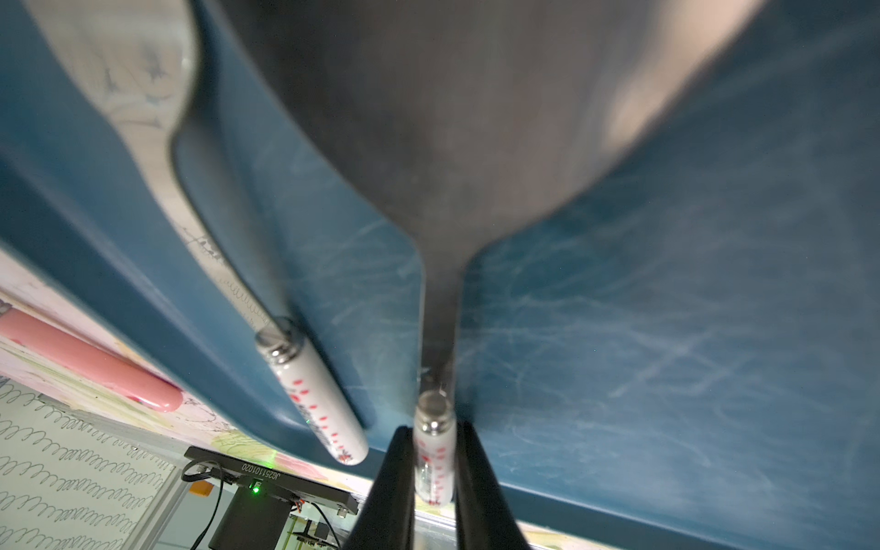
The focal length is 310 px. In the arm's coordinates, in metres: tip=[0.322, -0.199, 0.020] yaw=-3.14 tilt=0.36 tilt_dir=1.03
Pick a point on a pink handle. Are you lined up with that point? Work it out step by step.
Pink handle: at (96, 361)
Where the gripper would land: (436, 443)
Offset right in the image ≈ -0.168 m
Offset up in the image ≈ -0.029 m (measured in the arm's xy plane; from this camera angle, the point appears above the landing spot)
Image right, in the arm's axes = (cos(yaw), sin(yaw)) = (cos(-3.14), sin(-3.14)) = (-1.000, -0.002)
Image up, in the arm's axes = (-sin(yaw), cos(yaw)) = (0.002, -1.000)
Move = offset right × image right + offset up × image up = -0.168 × (-1.000, -0.002) + (-0.029) × (0.002, -1.000) = (0.168, 0.029) m
New position = tip + move = (0.322, -0.199) + (0.168, 0.029) = (0.490, -0.170) m
Length of the move = √(0.168² + 0.029²) = 0.170 m
Lined up (within 0.02 m)? 0.170 ≥ 0.02, so no
